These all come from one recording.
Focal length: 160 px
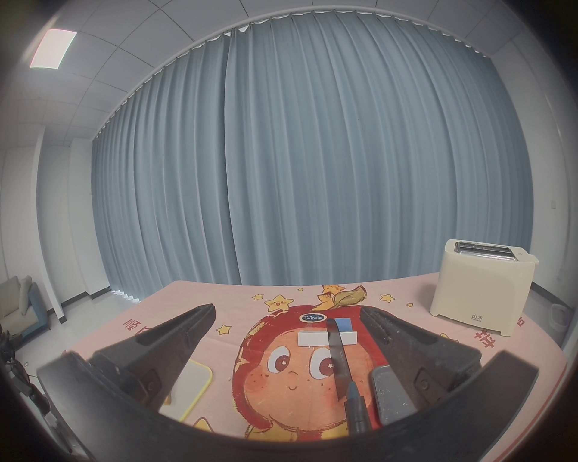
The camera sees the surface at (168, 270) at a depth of one thousand two hundred sixty-eight millimetres.
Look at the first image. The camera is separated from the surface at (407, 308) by three hundred four millimetres.
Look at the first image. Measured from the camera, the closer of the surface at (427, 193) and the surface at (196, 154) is the surface at (427, 193).
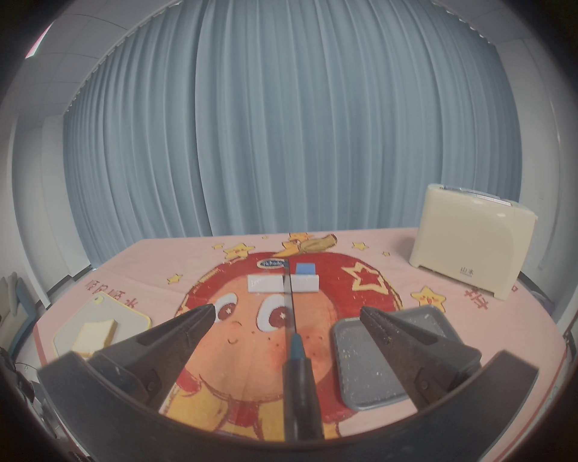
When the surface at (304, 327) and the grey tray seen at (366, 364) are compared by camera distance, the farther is the surface at (304, 327).
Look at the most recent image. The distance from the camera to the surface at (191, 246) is four hundred twenty-nine millimetres.
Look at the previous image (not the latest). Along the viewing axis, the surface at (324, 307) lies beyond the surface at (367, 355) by one hundred sixty-six millimetres.
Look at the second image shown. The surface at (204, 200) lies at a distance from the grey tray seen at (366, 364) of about one thousand ninety-five millimetres.
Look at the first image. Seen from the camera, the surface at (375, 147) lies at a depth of eight hundred eleven millimetres.
